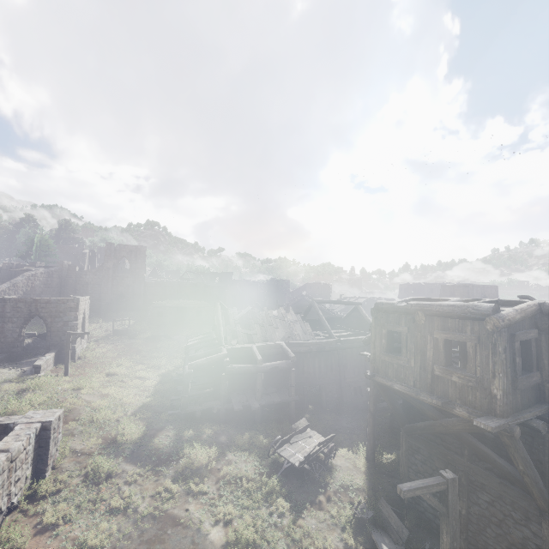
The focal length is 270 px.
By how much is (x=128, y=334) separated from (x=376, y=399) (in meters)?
31.0

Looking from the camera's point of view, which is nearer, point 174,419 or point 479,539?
point 479,539

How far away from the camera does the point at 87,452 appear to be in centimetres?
1285

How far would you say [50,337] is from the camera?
78.8 feet

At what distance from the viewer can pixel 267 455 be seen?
547 inches

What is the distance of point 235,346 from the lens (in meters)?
20.1

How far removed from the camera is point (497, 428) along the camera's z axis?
6.89m

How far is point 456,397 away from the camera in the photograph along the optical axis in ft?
27.6

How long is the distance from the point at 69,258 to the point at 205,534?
72.1 meters

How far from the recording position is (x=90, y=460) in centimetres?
1227

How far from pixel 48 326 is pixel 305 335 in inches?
882

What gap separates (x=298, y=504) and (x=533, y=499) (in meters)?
7.97

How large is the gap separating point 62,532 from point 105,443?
15.4ft

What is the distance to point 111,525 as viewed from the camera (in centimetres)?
941

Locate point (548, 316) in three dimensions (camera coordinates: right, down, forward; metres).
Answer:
(8.43, 1.28, 8.45)

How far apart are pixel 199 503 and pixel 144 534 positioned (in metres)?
2.14

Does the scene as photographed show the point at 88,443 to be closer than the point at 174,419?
Yes

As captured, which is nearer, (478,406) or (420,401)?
(478,406)

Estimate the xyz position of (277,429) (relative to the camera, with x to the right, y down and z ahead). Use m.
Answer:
(0.18, 9.54, 16.91)

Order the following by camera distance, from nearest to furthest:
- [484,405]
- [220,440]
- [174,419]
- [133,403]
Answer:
[484,405] < [220,440] < [174,419] < [133,403]

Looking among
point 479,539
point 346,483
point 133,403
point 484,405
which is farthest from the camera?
point 133,403

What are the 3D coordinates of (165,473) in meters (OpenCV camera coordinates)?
(-4.87, 8.87, 12.21)

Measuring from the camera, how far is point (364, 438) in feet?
56.9
